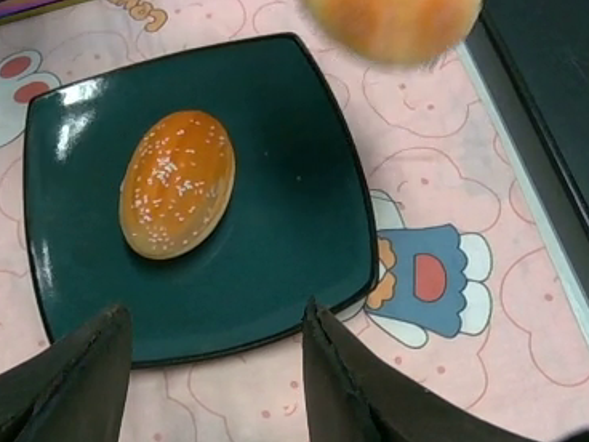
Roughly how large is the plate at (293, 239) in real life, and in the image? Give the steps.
True size: about 18.5 cm
Edge pixels: (29, 246), (358, 164)
Size in pixels = sqrt((358 - 29)^2 + (246 - 164)^2) = 339 px
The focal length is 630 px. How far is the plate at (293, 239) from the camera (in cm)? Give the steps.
Distance = focal length * true size / size in pixels = 630 * 18.5 / 339 = 34.4 cm
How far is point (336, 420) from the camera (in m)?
0.097
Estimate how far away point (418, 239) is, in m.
0.338
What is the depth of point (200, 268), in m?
0.333
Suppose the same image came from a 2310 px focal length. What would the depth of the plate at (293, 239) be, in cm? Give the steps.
Distance = focal length * true size / size in pixels = 2310 * 18.5 / 339 = 126.1 cm
